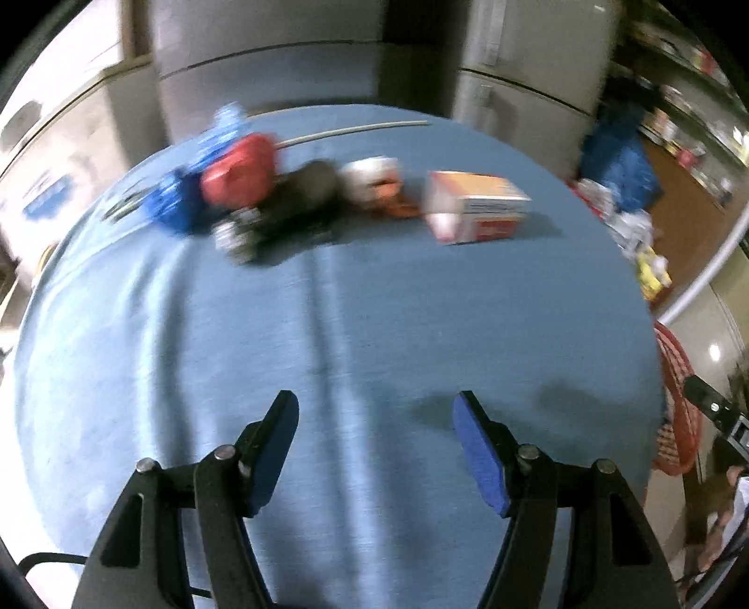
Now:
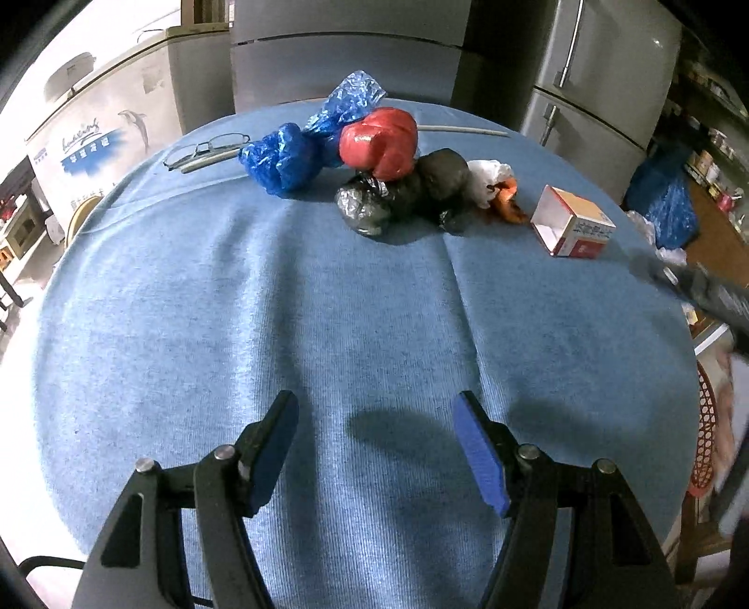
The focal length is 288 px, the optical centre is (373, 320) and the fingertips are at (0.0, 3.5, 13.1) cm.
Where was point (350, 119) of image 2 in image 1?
[222, 152]
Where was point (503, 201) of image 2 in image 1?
[389, 198]
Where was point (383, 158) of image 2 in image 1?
[236, 189]
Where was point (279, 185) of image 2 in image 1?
[175, 227]
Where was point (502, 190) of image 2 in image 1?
[384, 186]
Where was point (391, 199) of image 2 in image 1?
[256, 224]
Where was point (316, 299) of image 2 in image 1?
[196, 332]
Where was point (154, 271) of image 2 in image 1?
[88, 321]
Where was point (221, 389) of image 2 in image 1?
[131, 417]
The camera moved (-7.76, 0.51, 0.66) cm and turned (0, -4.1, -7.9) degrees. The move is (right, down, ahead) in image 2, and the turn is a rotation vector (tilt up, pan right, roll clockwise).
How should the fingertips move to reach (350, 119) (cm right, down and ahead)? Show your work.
Match in image 1: (222, 152)
Lens distortion: too large to triangulate
Estimated depth ≈ 19.5 cm
Right of the camera ≈ -1.9 cm
Down from the camera ≈ -16.6 cm
From the fingertips = (right, down, depth) − fingertips = (-1.9, -16.6, 19.5) − (0.0, 3.5, 13.1) = (-1.9, -20.1, 6.4) cm
Between the fingers? no
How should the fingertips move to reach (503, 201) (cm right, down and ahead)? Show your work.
Match in image 1: (389, 198)
Lens distortion: too large to triangulate
Estimated depth ≈ 22.6 cm
Right of the camera ≈ 11.8 cm
Down from the camera ≈ -10.8 cm
From the fingertips = (right, down, depth) − fingertips = (11.8, -10.8, 22.6) − (0.0, 3.5, 13.1) = (11.8, -14.3, 9.5) cm
Between the fingers? no
